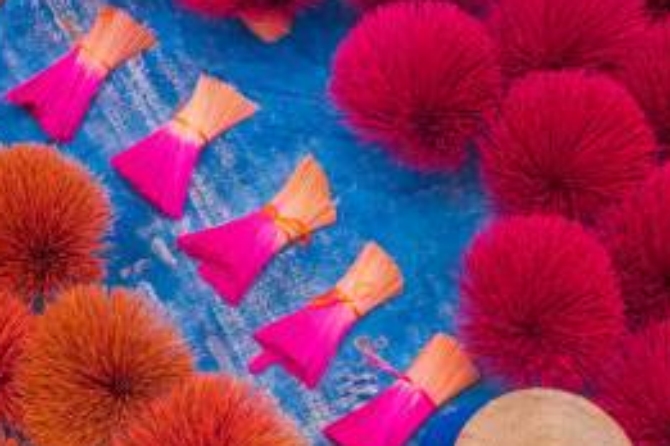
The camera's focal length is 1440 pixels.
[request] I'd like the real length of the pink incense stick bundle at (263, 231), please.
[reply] 0.35 m
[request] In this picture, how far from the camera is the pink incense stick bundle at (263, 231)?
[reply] 3.23 m
